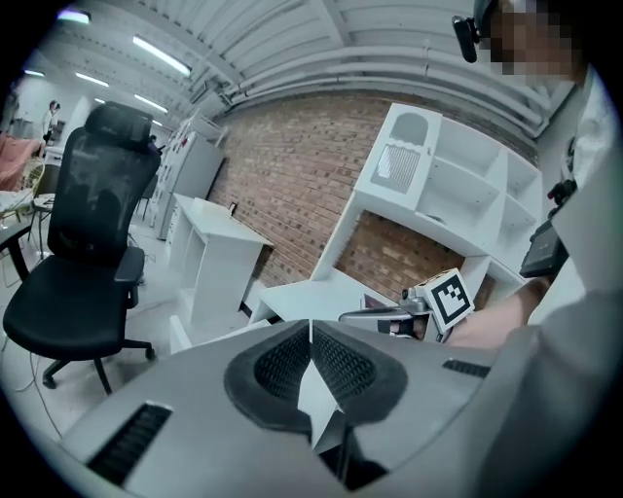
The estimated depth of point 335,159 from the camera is 42.3 inches.
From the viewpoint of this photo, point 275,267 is 48.5 inches away.
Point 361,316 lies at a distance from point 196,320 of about 48.0 inches.
